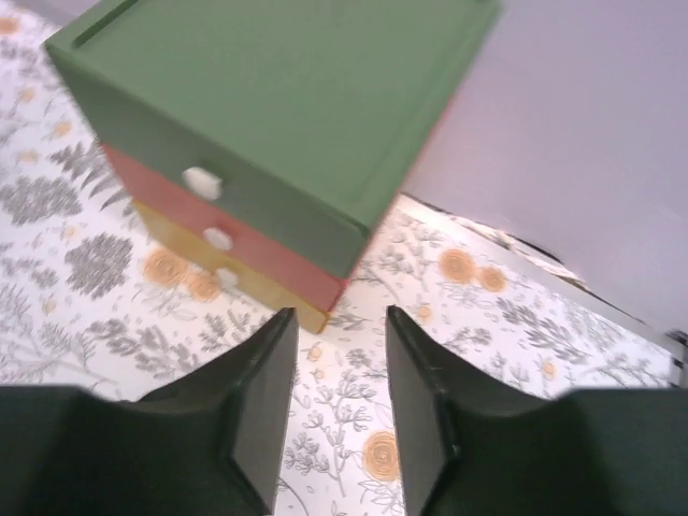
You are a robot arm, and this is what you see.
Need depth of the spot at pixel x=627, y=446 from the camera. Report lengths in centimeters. approx. 3.1 centimeters
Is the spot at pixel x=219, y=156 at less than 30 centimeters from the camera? yes
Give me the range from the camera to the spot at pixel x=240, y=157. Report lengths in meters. approx. 0.199 meters
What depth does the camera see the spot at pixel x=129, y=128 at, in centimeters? approx. 23.2 centimeters
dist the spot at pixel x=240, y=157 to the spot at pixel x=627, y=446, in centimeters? approx. 19.3 centimeters
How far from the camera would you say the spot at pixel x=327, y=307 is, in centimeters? approx. 31.4 centimeters
